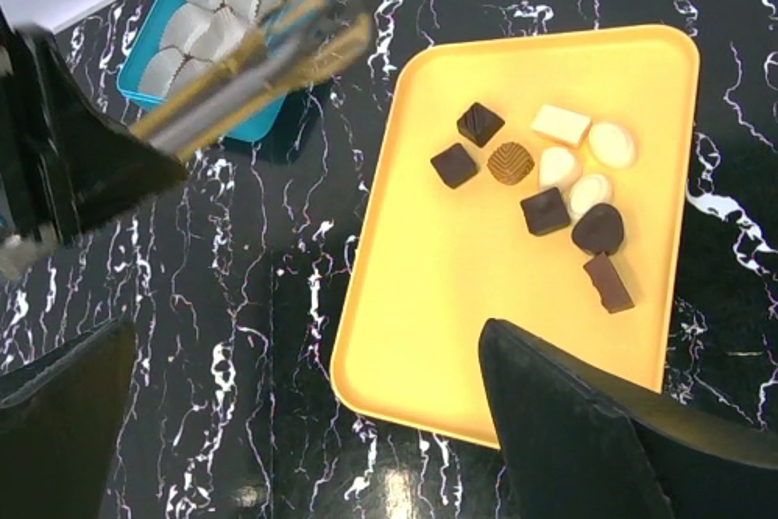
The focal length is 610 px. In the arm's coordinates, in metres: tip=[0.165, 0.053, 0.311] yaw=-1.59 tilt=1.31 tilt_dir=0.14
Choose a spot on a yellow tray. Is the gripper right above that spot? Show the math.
Yellow tray: at (449, 261)
Spot straight below the gripper: (550, 438)
Gap right in the picture ≈ -0.054 m
Gap up in the picture ≈ 0.131 m
Picture right, in the arm's axes = (cos(yaw), sin(yaw)) = (cos(-1.59), sin(-1.59)) = (-0.019, -1.000)
Picture up, in the arm's axes = (-sin(yaw), cos(yaw)) = (1.000, -0.019)
Move = gap right × picture right + gap up × picture up = -0.054 × (-0.019, -1.000) + 0.131 × (1.000, -0.019) = (0.132, 0.052) m
New position = tip + move = (0.165, 0.053) + (0.132, 0.052) = (0.297, 0.105) m
Length of the move = √(0.132² + 0.052²) = 0.142 m
Lined up (within 0.02 m)? 0.142 ≥ 0.02, so no
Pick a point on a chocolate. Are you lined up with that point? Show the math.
Chocolate: at (546, 214)
Spot straight below the gripper: (550, 438)
Gap right in the picture ≈ 0.021 m
Gap up in the picture ≈ 0.144 m
Picture right, in the arm's axes = (cos(yaw), sin(yaw)) = (cos(-1.59), sin(-1.59)) = (-0.019, -1.000)
Picture up, in the arm's axes = (-sin(yaw), cos(yaw)) = (1.000, -0.019)
Move = gap right × picture right + gap up × picture up = 0.021 × (-0.019, -1.000) + 0.144 × (1.000, -0.019) = (0.144, -0.024) m
New position = tip + move = (0.165, 0.053) + (0.144, -0.024) = (0.309, 0.029) m
Length of the move = √(0.144² + (-0.024)²) = 0.146 m
Lined up (within 0.02 m)? 0.146 ≥ 0.02, so no
